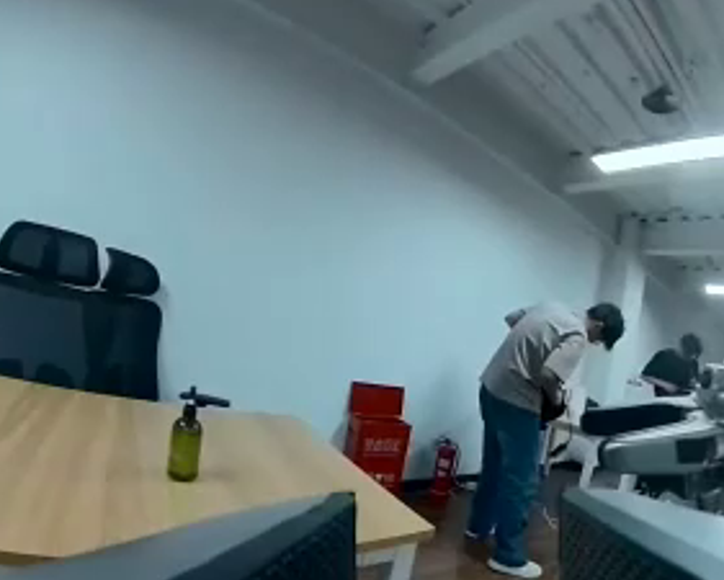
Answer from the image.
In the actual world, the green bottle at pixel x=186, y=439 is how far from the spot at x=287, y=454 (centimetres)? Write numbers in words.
Twenty-nine centimetres.
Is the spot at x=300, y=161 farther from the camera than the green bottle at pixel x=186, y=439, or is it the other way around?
The spot at x=300, y=161.
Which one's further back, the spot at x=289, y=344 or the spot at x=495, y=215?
The spot at x=495, y=215.
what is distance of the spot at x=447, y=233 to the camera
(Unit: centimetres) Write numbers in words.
Two hundred fifteen centimetres.
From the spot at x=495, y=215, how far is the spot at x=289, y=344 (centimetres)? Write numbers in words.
One hundred forty-three centimetres.
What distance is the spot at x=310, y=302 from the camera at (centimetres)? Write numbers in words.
One hundred eighty-four centimetres.
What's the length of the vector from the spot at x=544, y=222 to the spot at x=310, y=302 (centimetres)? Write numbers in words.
One hundred seventy-three centimetres.
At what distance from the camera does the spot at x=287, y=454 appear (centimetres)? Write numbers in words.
Eighty-five centimetres.
